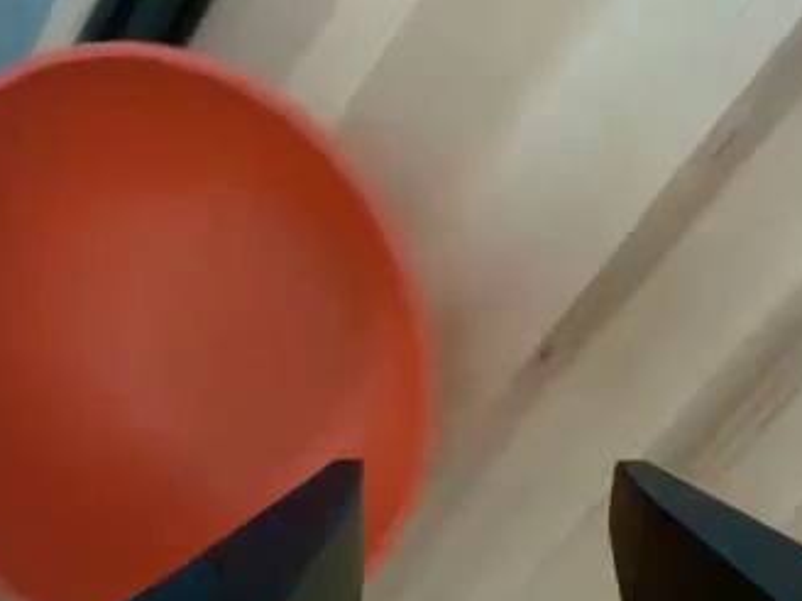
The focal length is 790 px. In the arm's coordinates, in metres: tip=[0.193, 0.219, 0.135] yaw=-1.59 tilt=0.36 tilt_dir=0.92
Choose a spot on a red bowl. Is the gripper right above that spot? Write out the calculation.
Red bowl: at (123, 321)
Going straight down, the gripper lands at: (582, 365)
Gap right in the picture ≈ -0.155 m
Gap up in the picture ≈ 0.013 m
Picture right, in the arm's axes = (cos(yaw), sin(yaw)) = (cos(-1.59), sin(-1.59)) = (-0.019, -1.000)
Picture up, in the arm's axes = (-sin(yaw), cos(yaw)) = (1.000, -0.019)
Move = gap right · picture right + gap up · picture up = -0.155 · (-0.019, -1.000) + 0.013 · (1.000, -0.019) = (0.016, 0.155) m
Target = tip + move = (0.193, 0.219) + (0.016, 0.155) = (0.209, 0.374) m
Length of the move = √(0.016² + 0.155²) = 0.156 m
Lined up (within 0.02 m)? 0.156 ≥ 0.02, so no
